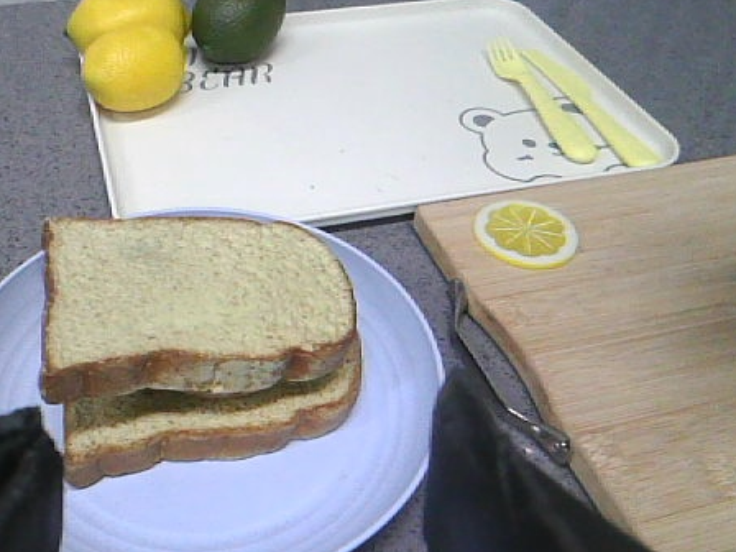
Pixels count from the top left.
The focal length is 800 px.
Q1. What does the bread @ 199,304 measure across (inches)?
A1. 5.4 inches.

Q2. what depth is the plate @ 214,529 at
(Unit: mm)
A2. 338 millimeters.

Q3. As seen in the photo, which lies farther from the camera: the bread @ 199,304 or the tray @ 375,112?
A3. The tray.

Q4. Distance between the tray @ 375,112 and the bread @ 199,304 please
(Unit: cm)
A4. 28.9 centimeters.

